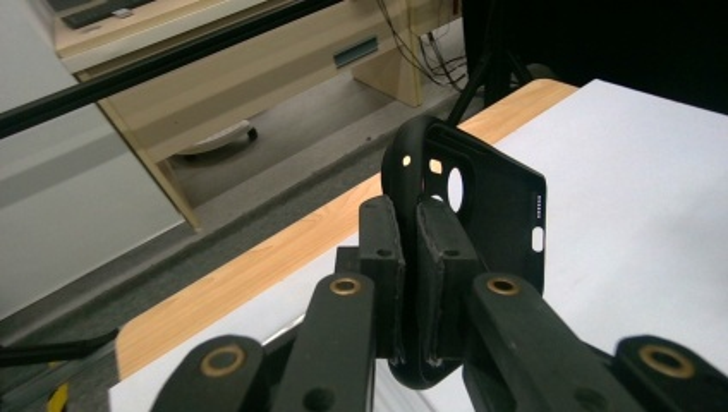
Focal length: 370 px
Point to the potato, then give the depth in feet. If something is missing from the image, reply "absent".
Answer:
absent
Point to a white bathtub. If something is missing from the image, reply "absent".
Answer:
absent
Which object, the spot at (x=313, y=179) or the case, has more distance to the camera? If something is missing from the image, reply "absent".
Answer:
The spot at (x=313, y=179)
